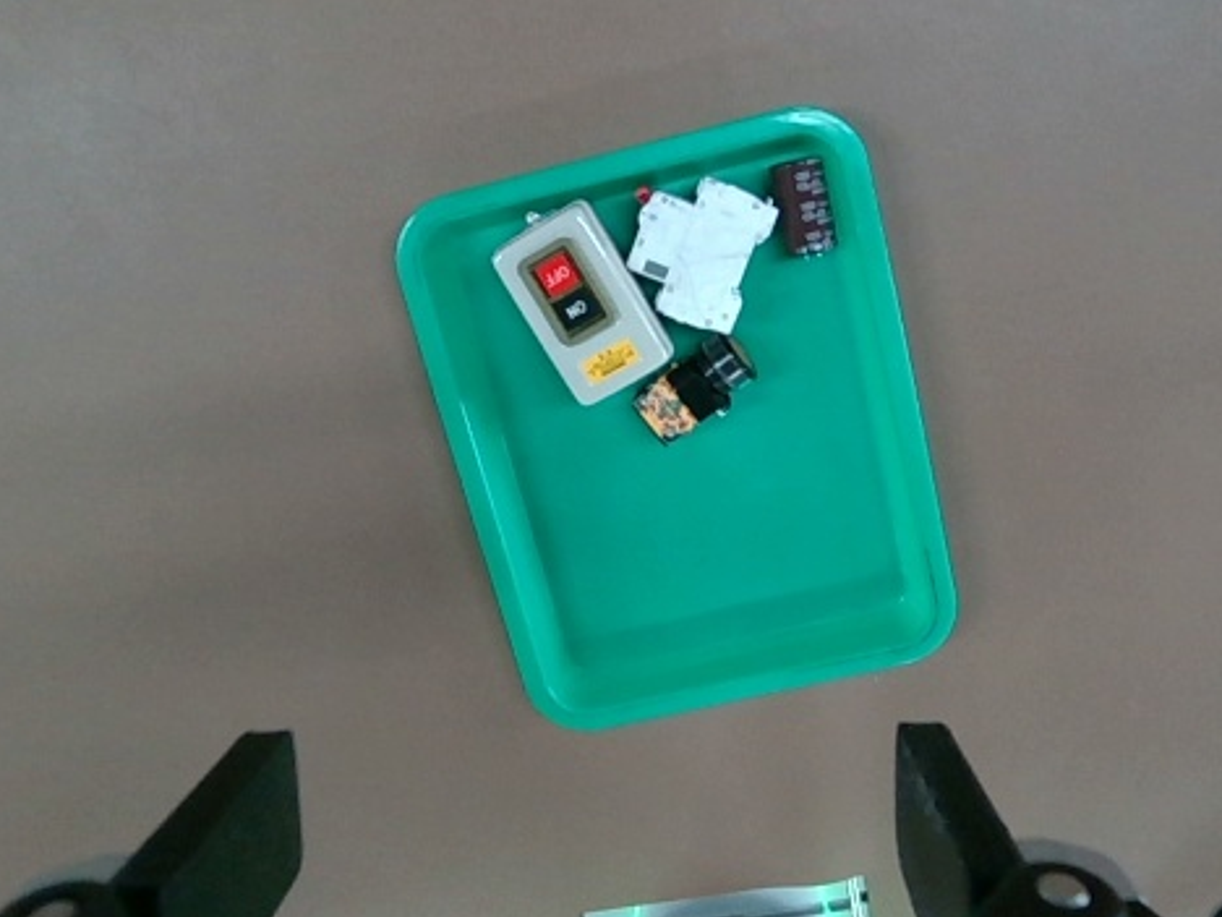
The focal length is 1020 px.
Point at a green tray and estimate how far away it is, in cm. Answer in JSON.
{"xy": [758, 555], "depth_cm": 61.8}
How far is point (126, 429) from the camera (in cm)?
60.7
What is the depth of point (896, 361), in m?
0.569
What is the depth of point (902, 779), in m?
0.141
